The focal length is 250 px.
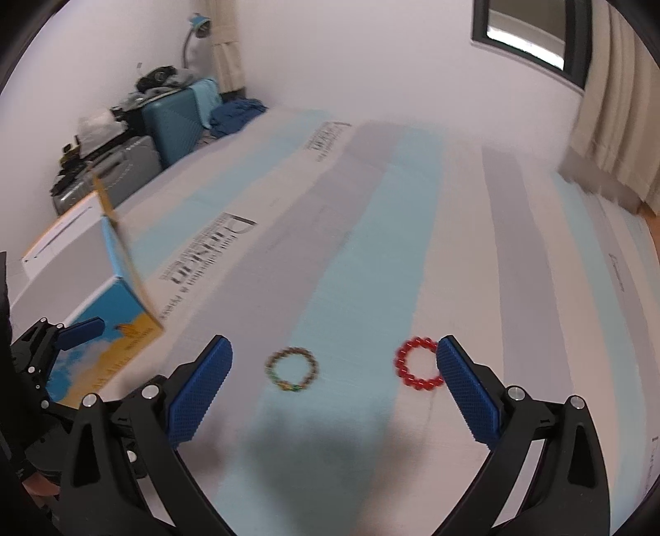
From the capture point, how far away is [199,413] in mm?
73

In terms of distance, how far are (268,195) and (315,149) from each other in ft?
0.934

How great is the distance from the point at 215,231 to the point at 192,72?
0.885 meters

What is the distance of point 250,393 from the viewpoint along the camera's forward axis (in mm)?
260

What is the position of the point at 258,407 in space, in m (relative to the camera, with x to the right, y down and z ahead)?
(-0.089, 0.158, 0.249)

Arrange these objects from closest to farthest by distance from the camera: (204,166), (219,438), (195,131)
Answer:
(219,438), (204,166), (195,131)

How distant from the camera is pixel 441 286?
1.269 ft

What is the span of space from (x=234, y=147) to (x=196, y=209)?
0.383 metres

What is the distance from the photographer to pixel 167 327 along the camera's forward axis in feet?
1.009

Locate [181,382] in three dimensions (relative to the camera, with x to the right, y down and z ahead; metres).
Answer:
(-0.054, 0.039, 0.070)

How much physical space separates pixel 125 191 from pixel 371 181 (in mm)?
838

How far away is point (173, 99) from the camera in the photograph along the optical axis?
0.665 metres

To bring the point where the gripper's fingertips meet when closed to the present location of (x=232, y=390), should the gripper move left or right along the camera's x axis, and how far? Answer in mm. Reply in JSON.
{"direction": "left", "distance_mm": 125}

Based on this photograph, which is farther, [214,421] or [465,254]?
[465,254]

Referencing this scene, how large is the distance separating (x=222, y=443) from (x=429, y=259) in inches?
16.51

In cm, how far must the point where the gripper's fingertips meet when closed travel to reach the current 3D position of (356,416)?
17.5

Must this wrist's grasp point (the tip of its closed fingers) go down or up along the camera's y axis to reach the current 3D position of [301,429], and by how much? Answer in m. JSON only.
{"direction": "down", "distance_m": 0.138}

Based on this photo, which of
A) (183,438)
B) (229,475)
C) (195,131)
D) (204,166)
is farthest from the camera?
(195,131)

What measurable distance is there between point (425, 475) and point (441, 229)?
43.9 cm

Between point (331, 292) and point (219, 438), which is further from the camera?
point (331, 292)

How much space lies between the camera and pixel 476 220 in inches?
20.12

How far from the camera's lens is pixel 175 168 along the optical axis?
2.292 ft

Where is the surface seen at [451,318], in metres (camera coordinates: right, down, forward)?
(0.169, 0.073, 0.346)

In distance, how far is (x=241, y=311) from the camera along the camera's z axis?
34.1cm

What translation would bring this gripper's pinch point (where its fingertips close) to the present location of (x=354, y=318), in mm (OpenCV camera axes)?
(24, 32, 214)

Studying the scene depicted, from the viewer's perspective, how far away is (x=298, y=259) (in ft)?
1.378
